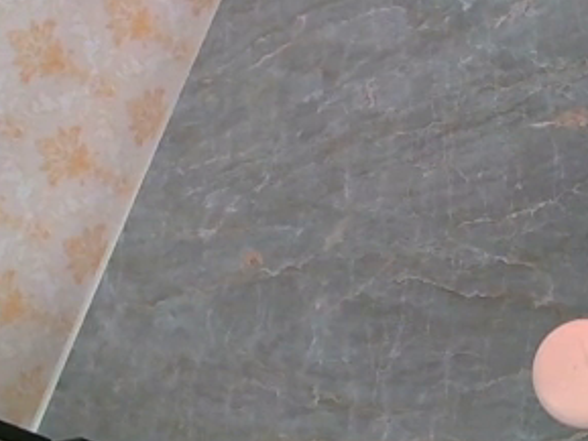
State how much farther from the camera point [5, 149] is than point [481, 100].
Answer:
23.0 cm.
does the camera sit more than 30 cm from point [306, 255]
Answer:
Yes.
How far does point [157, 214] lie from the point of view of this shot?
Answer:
65.5 cm.
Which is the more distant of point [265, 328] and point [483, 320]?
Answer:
Point [265, 328].
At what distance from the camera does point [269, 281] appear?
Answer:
53.4 cm.
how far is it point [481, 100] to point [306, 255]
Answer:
14.9 cm.
